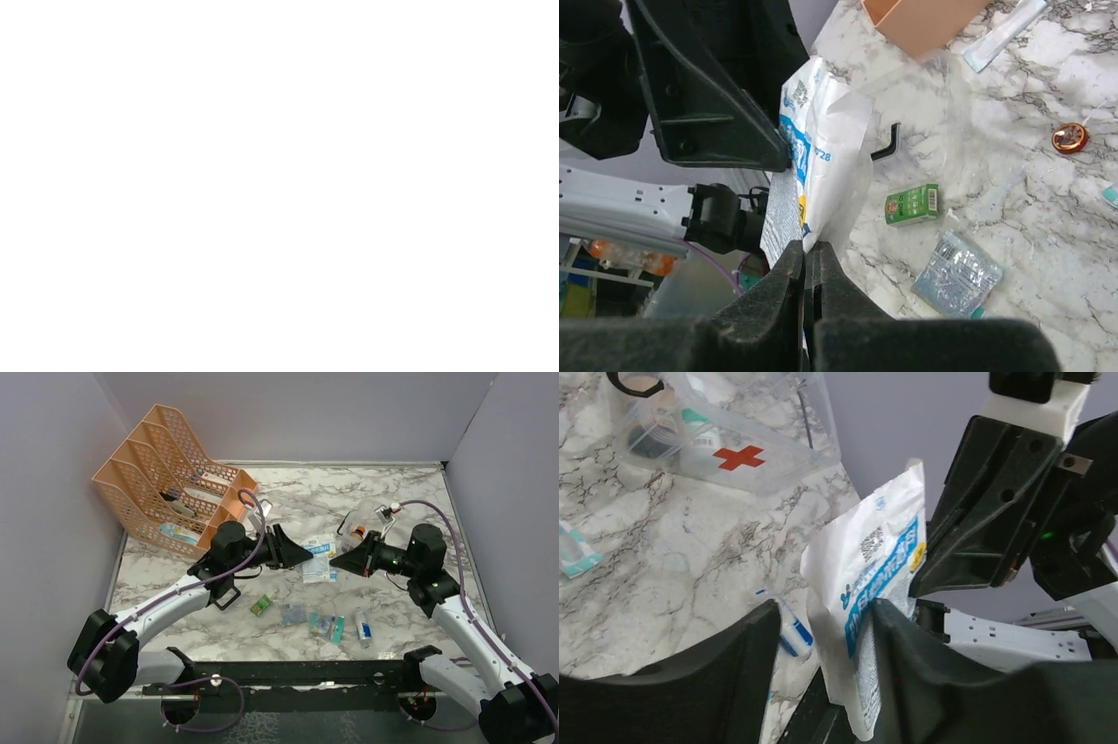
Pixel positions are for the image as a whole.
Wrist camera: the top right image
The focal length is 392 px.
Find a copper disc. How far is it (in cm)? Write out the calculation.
Pixel: (1070, 137)
Endpoints: (1070, 123), (1070, 154)
Size in the image = 154 - 123 = 31 px
True size ≈ 2.6 cm
Distance = focal length × true size / size in the image = 392 × 2.6 / 31 = 32.9 cm
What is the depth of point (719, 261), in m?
0.760
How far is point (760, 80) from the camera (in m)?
0.233
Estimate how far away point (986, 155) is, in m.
0.381
